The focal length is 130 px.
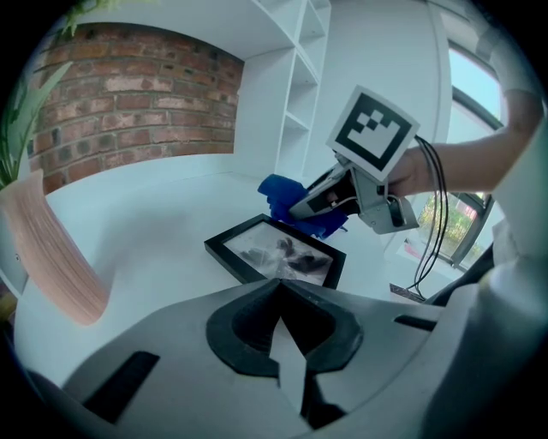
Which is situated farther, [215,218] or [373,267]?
[215,218]

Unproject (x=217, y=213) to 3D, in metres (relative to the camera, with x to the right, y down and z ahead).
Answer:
(-0.110, -0.009, 0.229)

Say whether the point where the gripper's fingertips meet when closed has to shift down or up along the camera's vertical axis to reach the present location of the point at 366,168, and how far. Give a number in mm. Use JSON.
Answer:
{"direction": "up", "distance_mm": 96}

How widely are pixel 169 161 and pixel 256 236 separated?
39.4 cm

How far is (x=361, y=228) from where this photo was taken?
0.265m

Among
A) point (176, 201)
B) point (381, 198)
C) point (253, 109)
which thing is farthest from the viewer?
point (253, 109)

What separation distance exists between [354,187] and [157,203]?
35.8cm

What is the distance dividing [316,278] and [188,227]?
0.193m

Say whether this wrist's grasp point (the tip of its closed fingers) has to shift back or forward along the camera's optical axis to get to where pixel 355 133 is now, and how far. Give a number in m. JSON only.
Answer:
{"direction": "back", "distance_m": 0.023}

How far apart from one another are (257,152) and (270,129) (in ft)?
0.312

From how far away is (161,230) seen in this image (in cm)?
15.9

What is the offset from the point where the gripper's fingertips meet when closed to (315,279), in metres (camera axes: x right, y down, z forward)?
(0.033, 0.012, 0.016)

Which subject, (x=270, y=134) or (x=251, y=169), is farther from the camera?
(x=251, y=169)

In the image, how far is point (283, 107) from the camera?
341 millimetres

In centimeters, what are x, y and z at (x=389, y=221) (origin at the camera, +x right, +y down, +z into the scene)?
(13.2, 0.4, 12.3)

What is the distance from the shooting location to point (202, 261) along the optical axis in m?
0.132

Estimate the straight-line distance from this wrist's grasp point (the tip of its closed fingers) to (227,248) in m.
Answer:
0.074

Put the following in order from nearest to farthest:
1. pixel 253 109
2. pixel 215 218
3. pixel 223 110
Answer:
pixel 215 218, pixel 253 109, pixel 223 110

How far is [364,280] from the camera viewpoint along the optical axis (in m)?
0.139

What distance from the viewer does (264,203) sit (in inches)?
11.64

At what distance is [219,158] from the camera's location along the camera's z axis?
0.471 meters

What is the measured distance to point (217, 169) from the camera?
18.98 inches

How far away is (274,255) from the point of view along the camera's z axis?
0.492ft

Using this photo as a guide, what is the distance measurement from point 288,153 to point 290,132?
0.356ft

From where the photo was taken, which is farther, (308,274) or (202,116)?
(202,116)

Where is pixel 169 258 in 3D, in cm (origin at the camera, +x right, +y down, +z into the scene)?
(-12.6, 4.8, 12.3)

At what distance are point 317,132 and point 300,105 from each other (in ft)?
0.535
